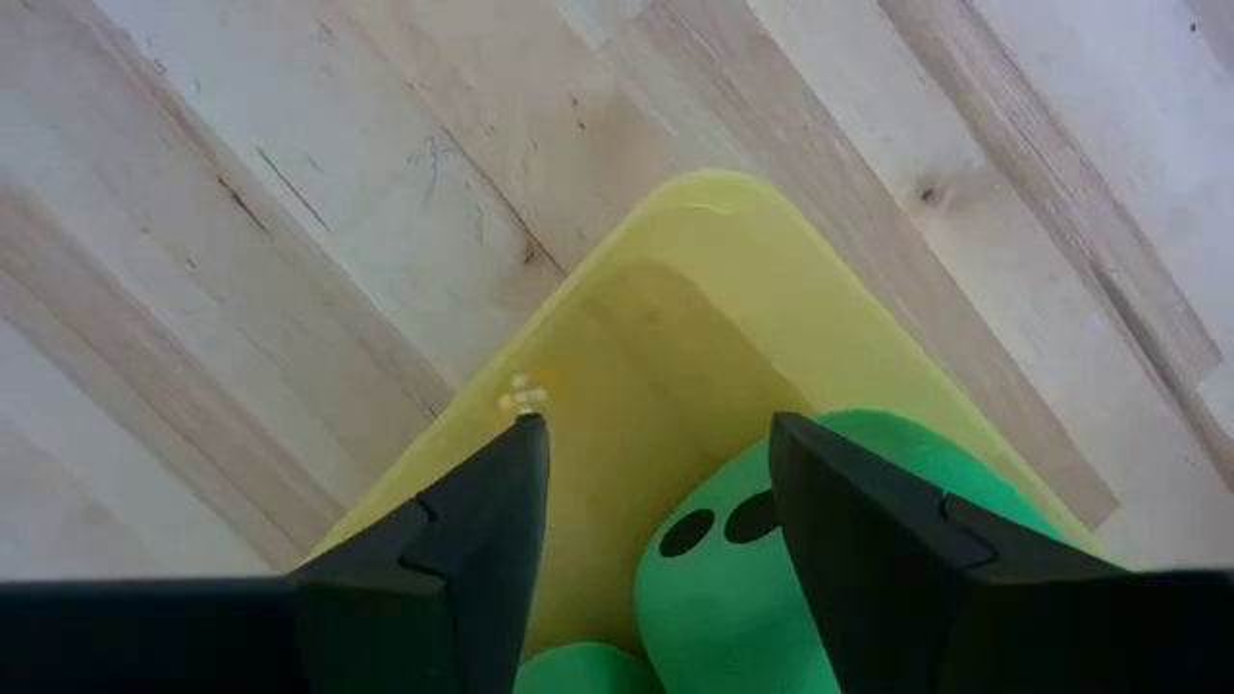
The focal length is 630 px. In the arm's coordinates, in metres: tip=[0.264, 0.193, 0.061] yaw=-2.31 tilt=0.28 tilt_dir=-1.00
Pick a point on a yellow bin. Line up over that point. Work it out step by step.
Yellow bin: at (714, 326)
Spot straight below the gripper: (632, 385)
Offset right in the image ≈ 0.024 m
Offset up in the image ≈ 0.017 m
Image right, in the arm's axes = (cos(yaw), sin(yaw)) = (cos(-2.31), sin(-2.31)) = (-0.674, -0.739)
Image up, in the arm's axes = (-sin(yaw), cos(yaw)) = (0.739, -0.674)
Move = offset right × image right + offset up × image up = 0.024 × (-0.674, -0.739) + 0.017 × (0.739, -0.674) = (-0.004, -0.029) m
Goal = tip + move = (0.264, 0.193) + (-0.004, -0.029) = (0.260, 0.164) m
Length of the move = √((-0.004)² + (-0.029)²) = 0.029 m
Already lined up (within 0.02 m)? 0.029 ≥ 0.02, so no
